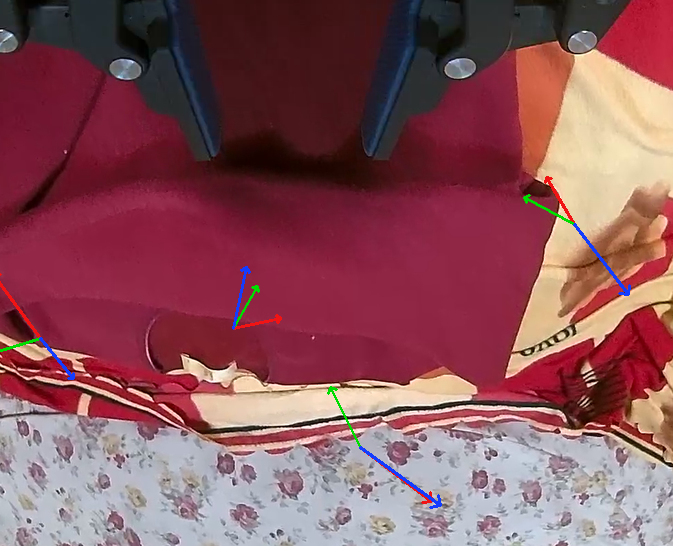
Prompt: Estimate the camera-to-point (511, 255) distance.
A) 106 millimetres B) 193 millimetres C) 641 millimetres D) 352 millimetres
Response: B) 193 millimetres

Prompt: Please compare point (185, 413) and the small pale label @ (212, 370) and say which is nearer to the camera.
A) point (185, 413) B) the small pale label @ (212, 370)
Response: B) the small pale label @ (212, 370)

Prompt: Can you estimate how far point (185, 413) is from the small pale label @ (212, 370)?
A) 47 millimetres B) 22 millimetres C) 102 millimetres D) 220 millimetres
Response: C) 102 millimetres

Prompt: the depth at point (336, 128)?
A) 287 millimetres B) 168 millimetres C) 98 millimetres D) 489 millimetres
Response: B) 168 millimetres

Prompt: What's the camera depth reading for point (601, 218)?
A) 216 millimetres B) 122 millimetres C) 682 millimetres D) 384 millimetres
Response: A) 216 millimetres

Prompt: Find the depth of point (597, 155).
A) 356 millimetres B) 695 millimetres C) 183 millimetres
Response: C) 183 millimetres

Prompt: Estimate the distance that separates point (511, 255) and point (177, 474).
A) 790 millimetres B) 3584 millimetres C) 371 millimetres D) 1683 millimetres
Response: C) 371 millimetres

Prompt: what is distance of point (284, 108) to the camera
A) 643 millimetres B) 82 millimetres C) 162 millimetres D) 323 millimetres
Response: C) 162 millimetres

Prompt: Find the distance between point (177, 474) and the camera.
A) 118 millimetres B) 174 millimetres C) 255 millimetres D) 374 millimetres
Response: D) 374 millimetres

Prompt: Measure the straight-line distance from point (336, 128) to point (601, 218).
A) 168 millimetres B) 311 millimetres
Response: A) 168 millimetres

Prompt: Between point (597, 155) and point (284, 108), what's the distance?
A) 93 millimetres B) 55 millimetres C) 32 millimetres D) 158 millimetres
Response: D) 158 millimetres

